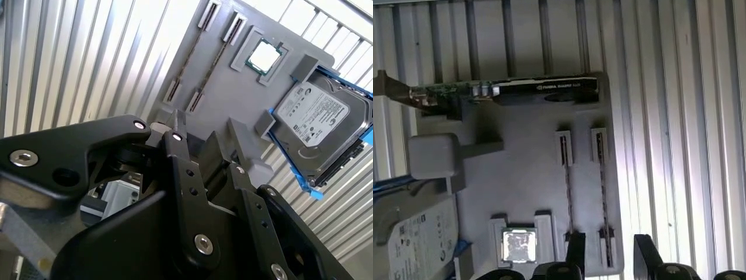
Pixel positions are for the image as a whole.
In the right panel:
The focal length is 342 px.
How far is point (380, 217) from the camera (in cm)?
23.5
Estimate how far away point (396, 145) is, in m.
0.36
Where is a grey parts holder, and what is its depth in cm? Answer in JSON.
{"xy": [527, 179], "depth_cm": 35.9}
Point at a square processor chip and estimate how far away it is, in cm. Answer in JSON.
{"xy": [518, 245], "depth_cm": 35.1}
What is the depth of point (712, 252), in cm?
37.1
